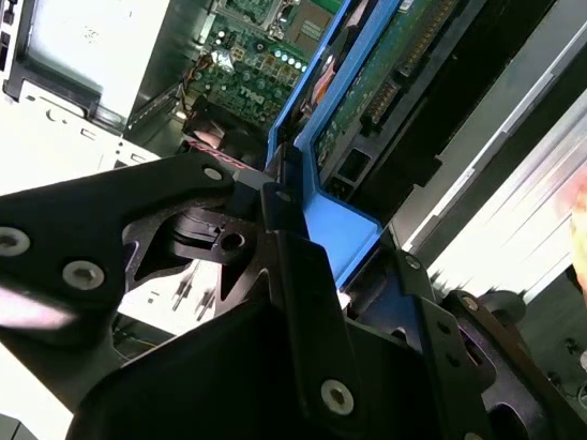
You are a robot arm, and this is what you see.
Could you check which is nearer to the camera, the point at (384,428) or the point at (179,325)?
A. the point at (179,325)
B. the point at (384,428)
=> B
How far is the point at (284,178) from me, looking through this camera?
A. 96 mm
B. 141 mm
=> B
Depth-wise, which is further back, the point at (446,346) or the point at (583,103)?
A. the point at (446,346)
B. the point at (583,103)
=> B
distance from camera to the point at (143,304)?
A. 235 mm
B. 146 mm
C. 612 mm
D. 379 mm
=> C
